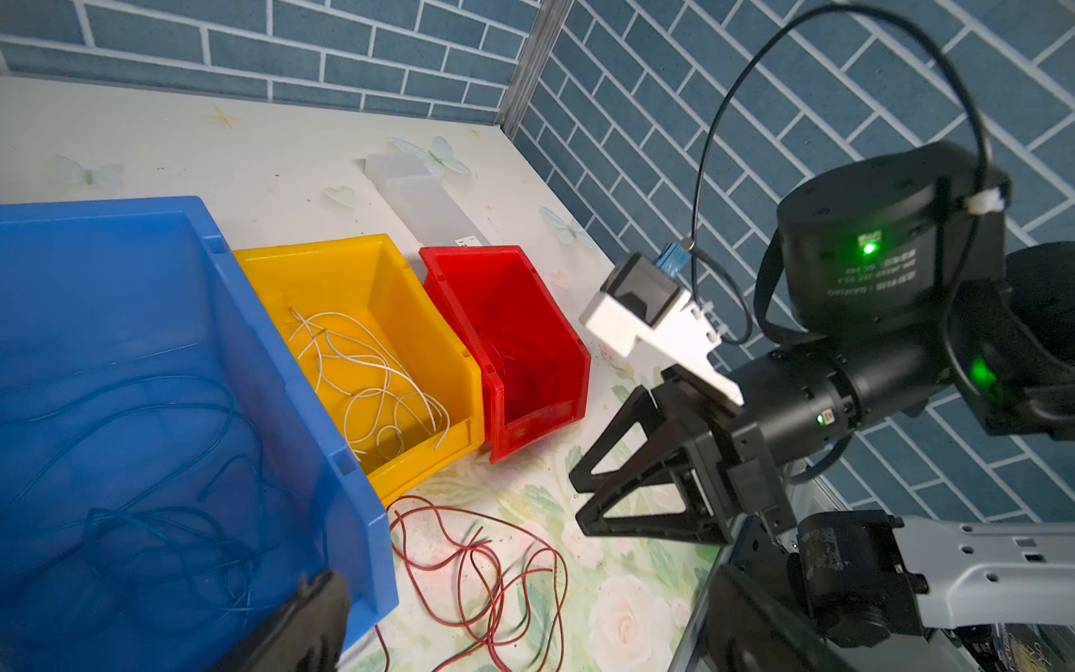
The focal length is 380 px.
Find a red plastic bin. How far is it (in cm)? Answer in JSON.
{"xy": [487, 290], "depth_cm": 40.9}
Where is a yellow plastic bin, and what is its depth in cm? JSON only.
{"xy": [353, 276], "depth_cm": 31.2}
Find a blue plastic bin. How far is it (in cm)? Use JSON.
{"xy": [140, 334], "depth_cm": 23.7}
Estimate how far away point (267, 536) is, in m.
0.236
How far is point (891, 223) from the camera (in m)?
0.149
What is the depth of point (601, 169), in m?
0.659
